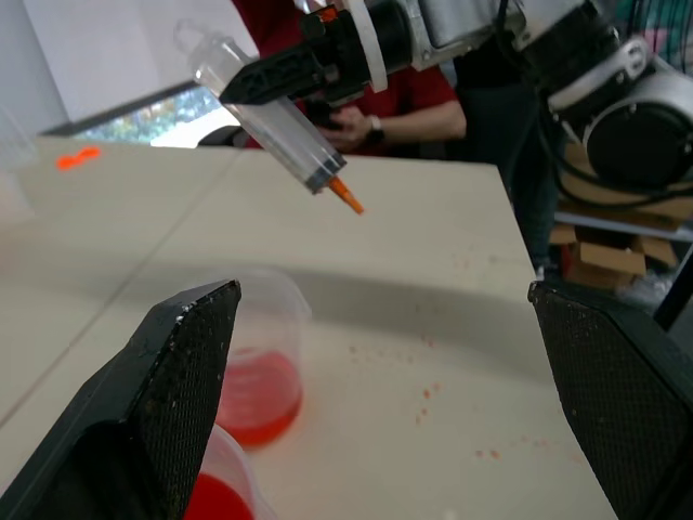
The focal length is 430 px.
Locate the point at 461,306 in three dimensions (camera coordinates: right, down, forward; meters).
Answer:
(0.102, 0.039, 0.377)

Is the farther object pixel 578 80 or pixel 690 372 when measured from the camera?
pixel 578 80

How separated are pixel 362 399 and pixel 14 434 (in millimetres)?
225

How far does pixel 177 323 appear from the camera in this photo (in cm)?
7.1

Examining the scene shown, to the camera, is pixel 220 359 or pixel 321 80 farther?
pixel 321 80

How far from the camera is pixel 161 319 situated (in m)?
0.073

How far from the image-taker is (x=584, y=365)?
0.079 meters

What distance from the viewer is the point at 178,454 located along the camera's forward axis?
0.220 ft

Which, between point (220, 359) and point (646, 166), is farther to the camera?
point (646, 166)

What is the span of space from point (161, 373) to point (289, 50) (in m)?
0.236

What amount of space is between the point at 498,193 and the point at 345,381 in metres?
0.367

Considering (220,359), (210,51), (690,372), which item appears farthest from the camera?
(210,51)

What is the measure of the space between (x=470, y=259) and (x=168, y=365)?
15.87 inches

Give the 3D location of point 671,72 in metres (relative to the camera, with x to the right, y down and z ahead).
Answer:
(0.199, -0.117, 0.257)

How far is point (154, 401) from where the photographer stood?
6.1 centimetres

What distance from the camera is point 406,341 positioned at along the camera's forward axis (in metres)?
0.340

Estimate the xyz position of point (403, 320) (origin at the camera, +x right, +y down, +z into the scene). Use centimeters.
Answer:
(4.8, 4.9, 35.9)

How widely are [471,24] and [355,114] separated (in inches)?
25.41

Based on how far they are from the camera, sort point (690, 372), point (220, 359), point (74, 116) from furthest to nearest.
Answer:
1. point (74, 116)
2. point (220, 359)
3. point (690, 372)

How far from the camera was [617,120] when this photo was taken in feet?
0.852

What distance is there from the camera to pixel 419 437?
0.898ft

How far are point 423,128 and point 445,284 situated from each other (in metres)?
0.632

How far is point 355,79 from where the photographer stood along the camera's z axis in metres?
0.262
